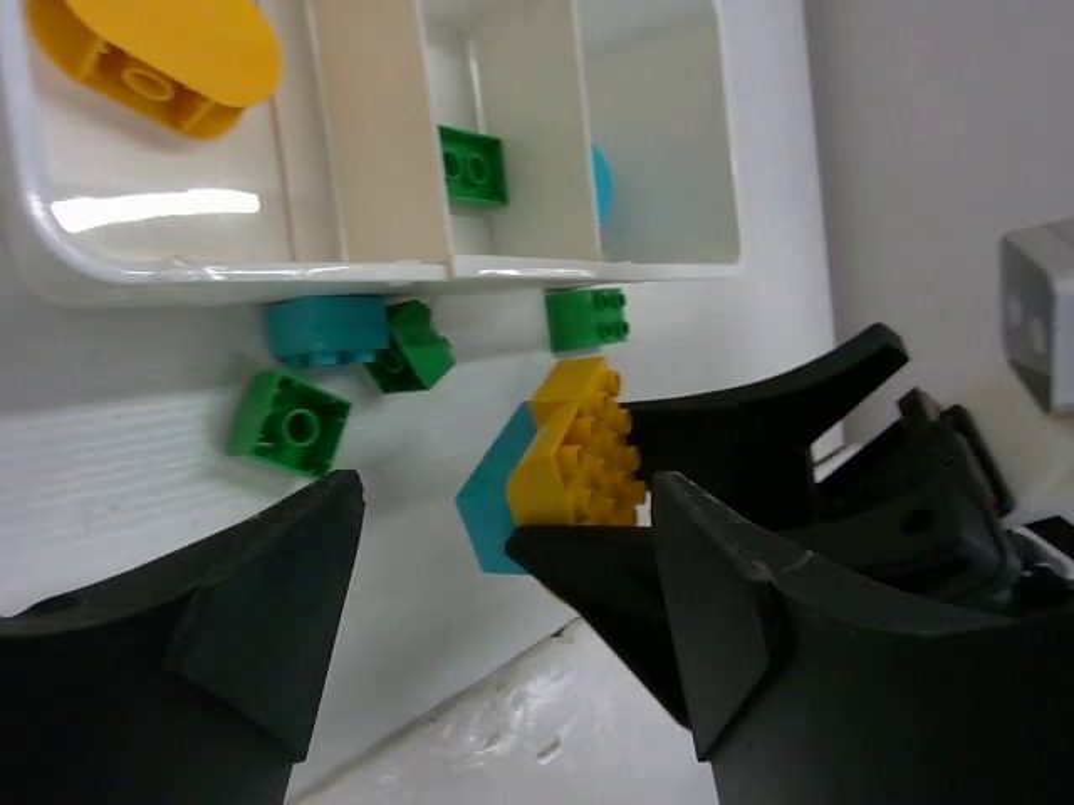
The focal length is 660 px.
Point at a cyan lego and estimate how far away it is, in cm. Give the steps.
Pixel: (487, 512)
Opposite edges: (487, 573), (499, 435)
Size in pixels = √((499 − 487)² + (573 − 435)²) = 139 px
Actual size ≈ 4.6 cm
Depth = focal length × actual size ÷ size in pixels = 660 × 4.6 ÷ 139 = 21.8 cm
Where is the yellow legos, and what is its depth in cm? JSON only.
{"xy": [579, 453], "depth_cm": 19.6}
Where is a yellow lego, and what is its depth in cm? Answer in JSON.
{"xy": [160, 59], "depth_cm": 18.5}
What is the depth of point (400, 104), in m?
0.223
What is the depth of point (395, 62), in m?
0.222
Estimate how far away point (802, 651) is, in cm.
6.9
